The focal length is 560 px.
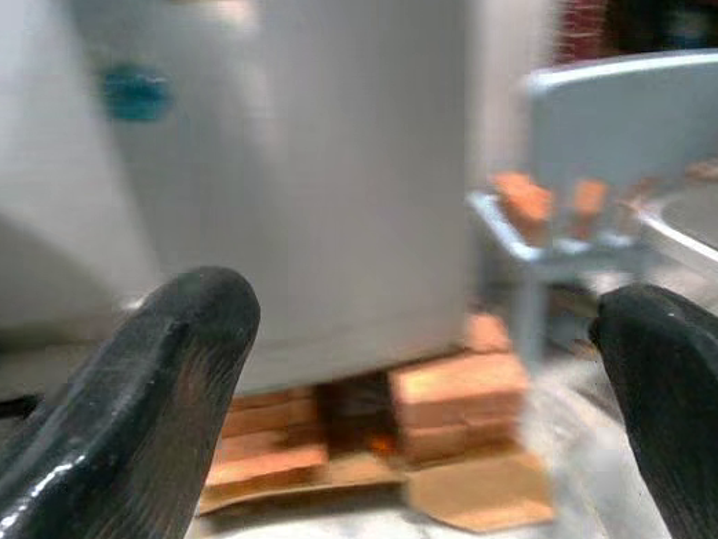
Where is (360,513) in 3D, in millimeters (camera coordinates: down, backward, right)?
(414, -935, 2)

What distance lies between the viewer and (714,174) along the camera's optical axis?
93.9 centimetres

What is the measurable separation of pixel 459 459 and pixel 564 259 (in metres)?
0.40

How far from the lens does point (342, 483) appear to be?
92.5 centimetres

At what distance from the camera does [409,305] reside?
0.90 m

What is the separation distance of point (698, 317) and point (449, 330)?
0.86m

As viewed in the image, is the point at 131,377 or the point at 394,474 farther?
the point at 394,474

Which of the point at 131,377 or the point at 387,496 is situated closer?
the point at 131,377

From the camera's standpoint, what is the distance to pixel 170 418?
68 mm

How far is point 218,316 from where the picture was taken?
0.274ft

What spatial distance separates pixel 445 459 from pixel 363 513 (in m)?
0.17

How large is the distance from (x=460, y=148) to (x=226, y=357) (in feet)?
2.40

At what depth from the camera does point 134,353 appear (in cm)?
6.9

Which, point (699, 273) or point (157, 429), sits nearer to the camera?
point (157, 429)

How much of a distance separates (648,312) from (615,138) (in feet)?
2.83

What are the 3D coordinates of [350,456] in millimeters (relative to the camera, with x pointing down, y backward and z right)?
(346, -1017, -16)

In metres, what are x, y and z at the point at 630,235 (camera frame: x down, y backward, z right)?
(-0.061, -0.967, 0.483)

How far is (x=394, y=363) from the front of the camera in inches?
37.19

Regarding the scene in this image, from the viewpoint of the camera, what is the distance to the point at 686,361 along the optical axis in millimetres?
74

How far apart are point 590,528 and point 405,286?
49.2cm

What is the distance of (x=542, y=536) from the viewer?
0.87 meters
